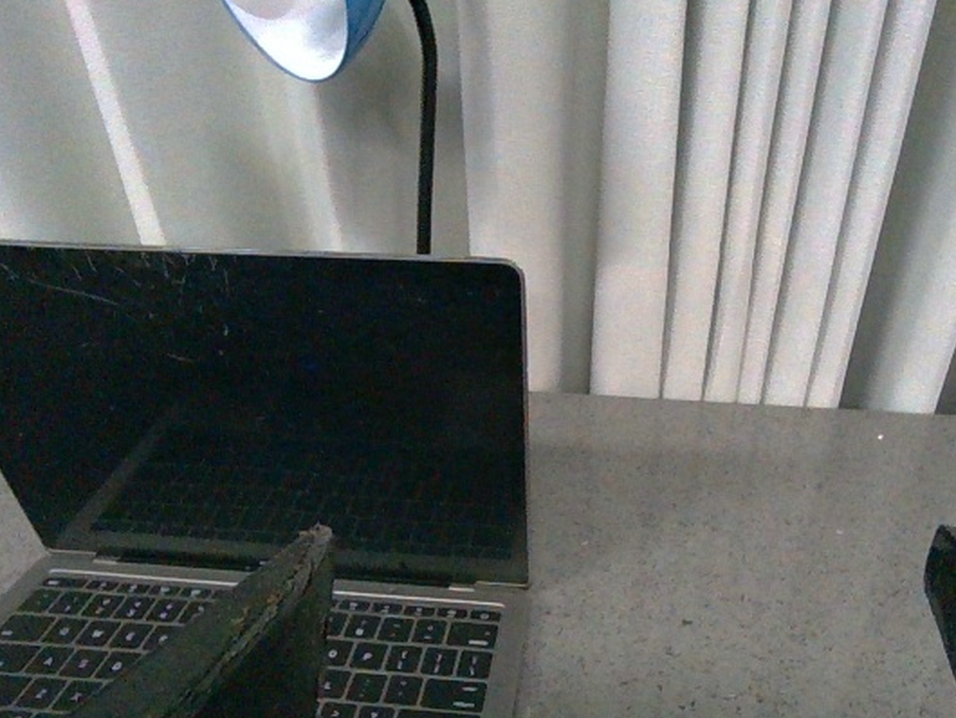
(1) Gripper needs to go left or right to reach the laptop located at (x=257, y=415)? Tell me briefly.
Solution: Relative to the gripper, the laptop located at (x=257, y=415) is on the left.
(2) Give the depth of the laptop located at (x=257, y=415) relative to the camera. Tell me briefly.
Solution: The distance between the lens and the laptop located at (x=257, y=415) is 359 millimetres.
